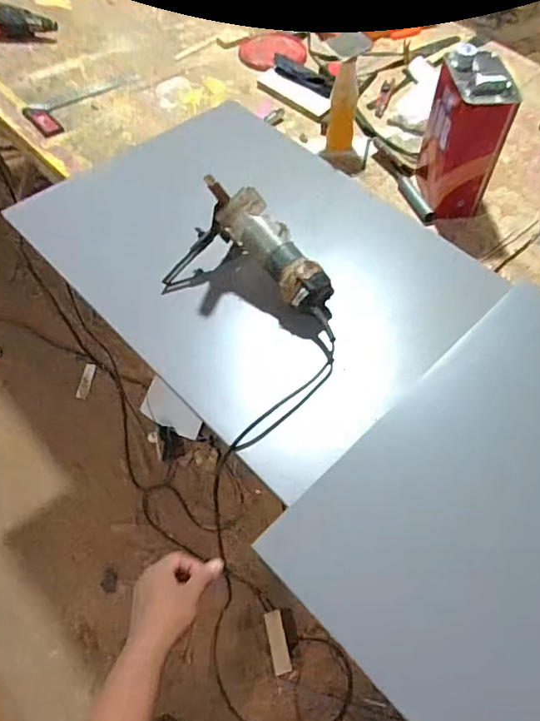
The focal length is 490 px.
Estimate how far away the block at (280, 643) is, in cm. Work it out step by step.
Opposite edges: (271, 610), (285, 676)
Physical size ≈ 18.6 cm
Apparent size = √((285 - 271)² + (676 - 610)²) = 67 px
Depth = focal length · physical size / apparent size = 490 · 18.6 / 67 = 136.0 cm
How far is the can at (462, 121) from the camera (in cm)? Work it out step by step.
Opposite edges: (489, 49), (446, 219)
Physical size ≈ 34.5 cm
Apparent size = √((489 - 446)² + (219 - 49)²) = 175 px
Depth = focal length · physical size / apparent size = 490 · 34.5 / 175 = 96.6 cm
